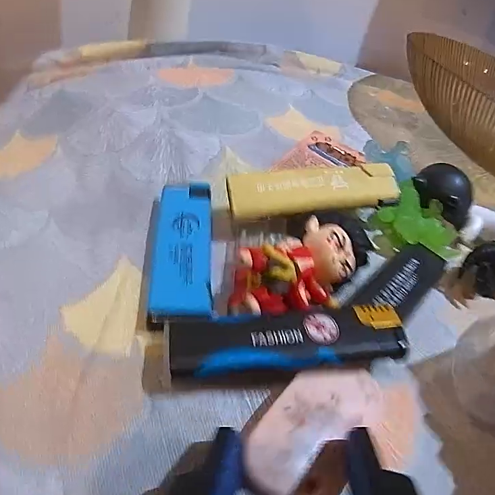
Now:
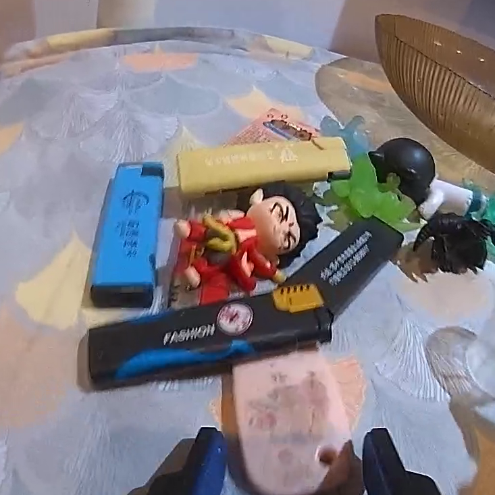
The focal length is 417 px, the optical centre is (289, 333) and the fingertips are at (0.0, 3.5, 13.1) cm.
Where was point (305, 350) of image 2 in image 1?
[361, 370]
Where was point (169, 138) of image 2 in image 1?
[212, 158]
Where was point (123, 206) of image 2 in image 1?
[174, 229]
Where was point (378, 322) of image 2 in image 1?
[427, 347]
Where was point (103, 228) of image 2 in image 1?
[154, 251]
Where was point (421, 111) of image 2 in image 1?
[455, 132]
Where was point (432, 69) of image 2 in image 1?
[464, 90]
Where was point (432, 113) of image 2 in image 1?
[466, 135]
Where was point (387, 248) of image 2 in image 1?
[432, 275]
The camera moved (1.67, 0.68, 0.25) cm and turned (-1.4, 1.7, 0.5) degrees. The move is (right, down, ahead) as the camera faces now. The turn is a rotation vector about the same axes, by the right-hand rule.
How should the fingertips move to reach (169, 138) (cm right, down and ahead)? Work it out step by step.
Same point in image 1: (212, 158)
Lens distortion: too large to triangulate
Estimated depth ≈ 20.0 cm
Right of the camera ≈ -6.5 cm
Down from the camera ≈ -10.5 cm
Offset = (right, down, depth) - fingertips = (-6.5, -10.5, 20.0) - (0.0, 3.5, 13.1) = (-6.5, -14.0, 6.9) cm
Is that point where the fingertips would close? no
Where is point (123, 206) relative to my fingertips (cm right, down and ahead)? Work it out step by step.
Same point in image 1: (174, 229)
Lens distortion: too large to triangulate
Estimated depth ≈ 15.9 cm
Right of the camera ≈ -6.9 cm
Down from the camera ≈ -5.3 cm
Offset = (right, down, depth) - fingertips = (-6.9, -5.3, 15.9) - (0.0, 3.5, 13.1) = (-6.9, -8.8, 2.8) cm
Is that point where the fingertips would close? no
